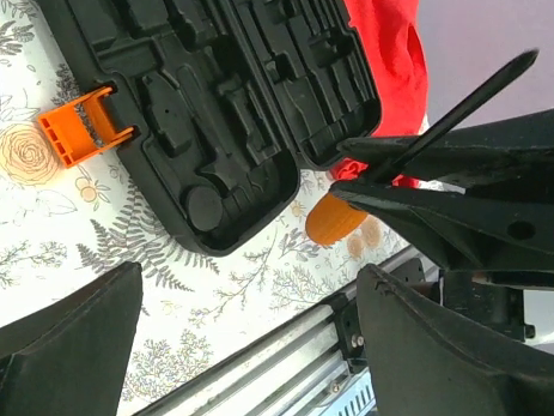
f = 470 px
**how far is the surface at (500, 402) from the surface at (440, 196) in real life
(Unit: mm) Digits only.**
140

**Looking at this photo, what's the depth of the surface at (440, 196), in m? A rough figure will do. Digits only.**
0.20

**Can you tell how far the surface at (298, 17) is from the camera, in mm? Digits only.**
449

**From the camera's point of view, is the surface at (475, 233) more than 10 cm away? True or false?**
true

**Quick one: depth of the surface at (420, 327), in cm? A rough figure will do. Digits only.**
10

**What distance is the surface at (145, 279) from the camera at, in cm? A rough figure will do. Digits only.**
33

